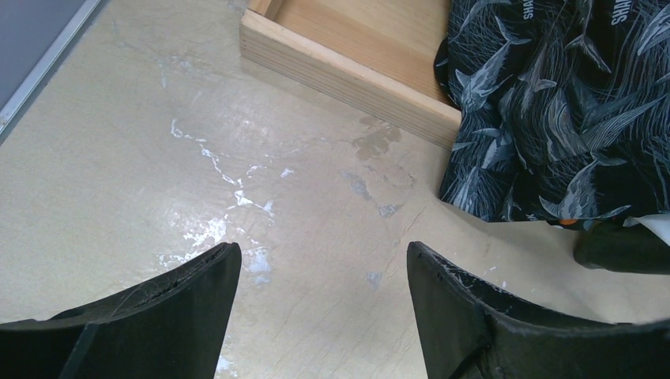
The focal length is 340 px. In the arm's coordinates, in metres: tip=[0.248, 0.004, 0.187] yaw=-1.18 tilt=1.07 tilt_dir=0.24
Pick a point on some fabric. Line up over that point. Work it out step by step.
Fabric: pixel (552, 66)
Spot straight below the gripper: (282, 259)
Offset right in the image: about 0.189 m
Offset up in the image: about 0.145 m
Image right, in the arm's axes = (cos(yaw), sin(yaw)) = (cos(-1.18), sin(-1.18)) = (0.381, -0.925)
Image up, in the arm's axes = (-sin(yaw), cos(yaw)) = (0.925, 0.381)
Move = offset right * image right + offset up * image up = 0.189 * (0.381, -0.925) + 0.145 * (0.925, 0.381) = (0.206, -0.120) m
New position = tip + move = (0.248, 0.004) + (0.206, -0.120) = (0.454, -0.116) m
Distance to move = sqrt(0.206^2 + (-0.120)^2) = 0.238 m
Lined up already (within 0.02 m)? 0.238 >= 0.02, so no
